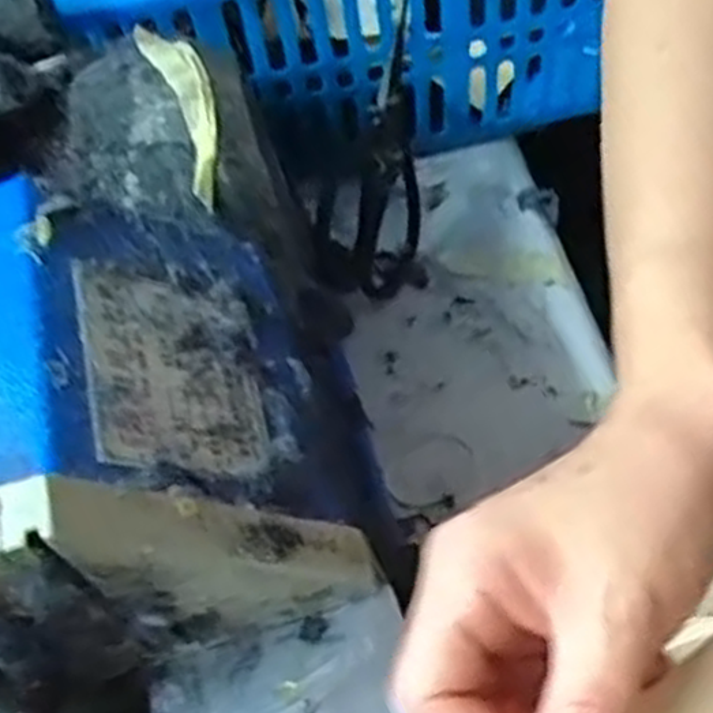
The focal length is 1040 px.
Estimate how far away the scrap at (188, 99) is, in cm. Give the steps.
Edges: (140, 27), (212, 212)
Real size ≈ 8.2 cm
Size in pixels = √((212 - 140)² + (212 - 27)²) = 199 px
Distance from the camera = focal length · real size / size in pixels = 1040 · 8.2 / 199 = 42.9 cm
